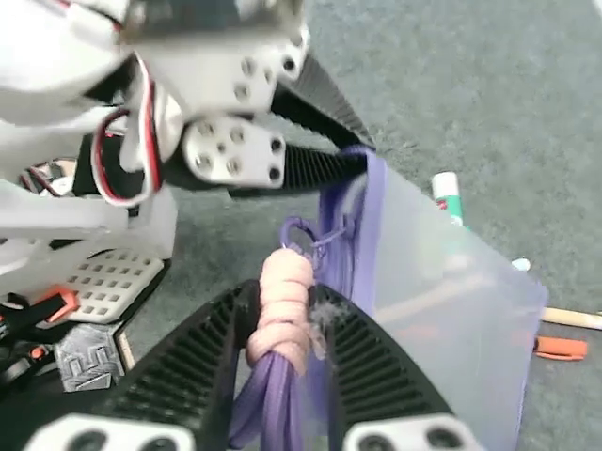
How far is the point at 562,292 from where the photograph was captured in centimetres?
34.9

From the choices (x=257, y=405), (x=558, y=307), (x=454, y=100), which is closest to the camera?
(x=257, y=405)

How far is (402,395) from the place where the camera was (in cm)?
8.6

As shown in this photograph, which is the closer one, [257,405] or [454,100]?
[257,405]

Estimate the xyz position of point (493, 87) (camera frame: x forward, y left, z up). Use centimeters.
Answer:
(42.2, -18.1, 13.7)

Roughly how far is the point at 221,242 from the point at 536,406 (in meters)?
0.263

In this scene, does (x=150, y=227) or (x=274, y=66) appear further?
(x=150, y=227)

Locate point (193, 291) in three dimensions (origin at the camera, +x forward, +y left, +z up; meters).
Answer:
(0.309, 0.085, -0.048)

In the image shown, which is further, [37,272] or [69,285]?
[69,285]

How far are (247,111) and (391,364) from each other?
92 millimetres

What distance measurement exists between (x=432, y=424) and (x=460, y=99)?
390 millimetres

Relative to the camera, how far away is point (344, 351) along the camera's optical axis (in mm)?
102

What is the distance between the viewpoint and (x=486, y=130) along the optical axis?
1.317ft

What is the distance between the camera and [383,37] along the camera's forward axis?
426 millimetres

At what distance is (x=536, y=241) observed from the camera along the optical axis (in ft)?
1.194

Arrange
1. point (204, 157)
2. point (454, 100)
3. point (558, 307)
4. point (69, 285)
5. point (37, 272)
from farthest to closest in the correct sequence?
point (454, 100) > point (558, 307) > point (69, 285) > point (37, 272) > point (204, 157)

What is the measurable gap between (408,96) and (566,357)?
0.259 m

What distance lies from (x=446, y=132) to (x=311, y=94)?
259 mm

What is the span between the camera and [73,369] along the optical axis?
11.08 inches

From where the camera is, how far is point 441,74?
419mm

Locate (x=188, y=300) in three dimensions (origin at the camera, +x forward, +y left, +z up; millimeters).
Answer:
(306, 88, -54)

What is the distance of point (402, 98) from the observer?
0.402 metres

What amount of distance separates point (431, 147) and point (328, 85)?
0.766ft
